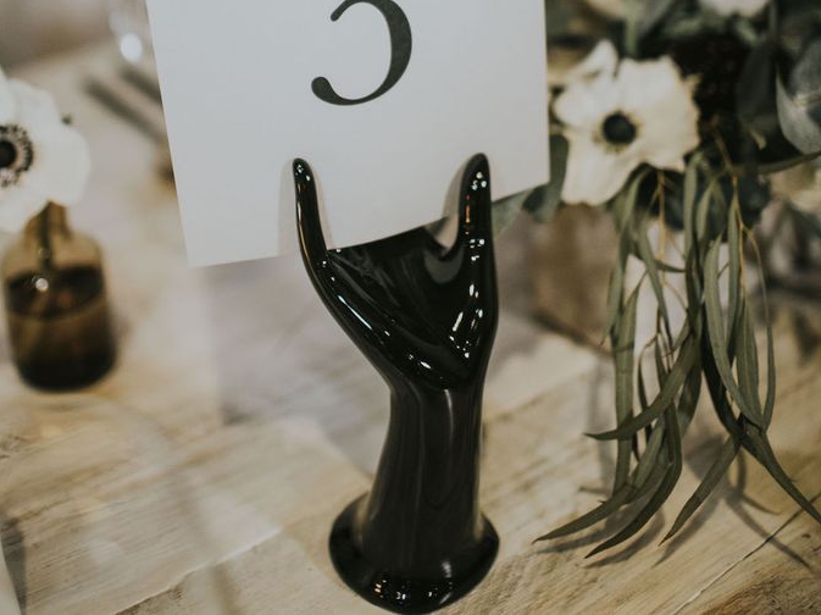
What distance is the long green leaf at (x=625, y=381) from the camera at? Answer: 58.4 cm
